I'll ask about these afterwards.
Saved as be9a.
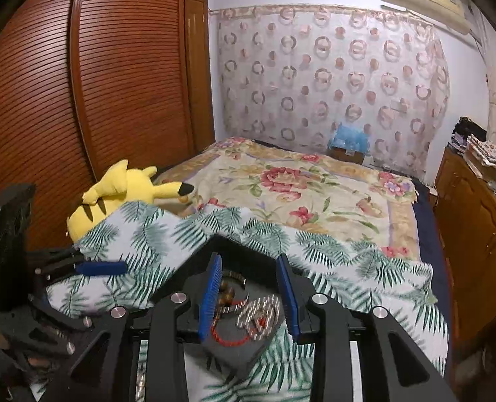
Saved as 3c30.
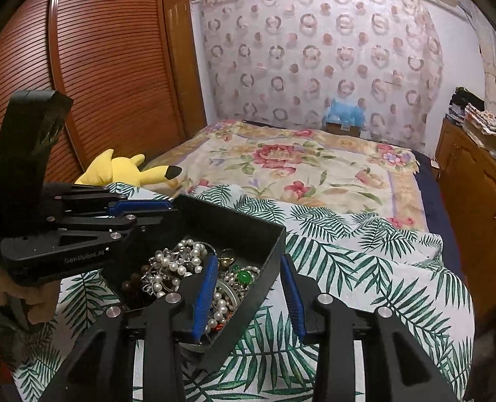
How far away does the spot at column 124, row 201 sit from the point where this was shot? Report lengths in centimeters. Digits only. 15
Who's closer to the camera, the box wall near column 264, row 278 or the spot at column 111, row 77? box wall near column 264, row 278
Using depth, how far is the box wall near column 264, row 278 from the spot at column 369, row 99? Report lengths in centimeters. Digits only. 190
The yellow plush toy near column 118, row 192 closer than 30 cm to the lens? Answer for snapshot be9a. No.
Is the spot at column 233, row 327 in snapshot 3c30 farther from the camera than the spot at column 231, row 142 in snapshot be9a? No.
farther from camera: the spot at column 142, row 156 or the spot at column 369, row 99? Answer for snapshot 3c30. spot at column 369, row 99
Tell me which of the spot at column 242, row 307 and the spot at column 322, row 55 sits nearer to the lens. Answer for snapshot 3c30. spot at column 242, row 307
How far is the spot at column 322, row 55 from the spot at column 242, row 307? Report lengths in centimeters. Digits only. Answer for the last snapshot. 194
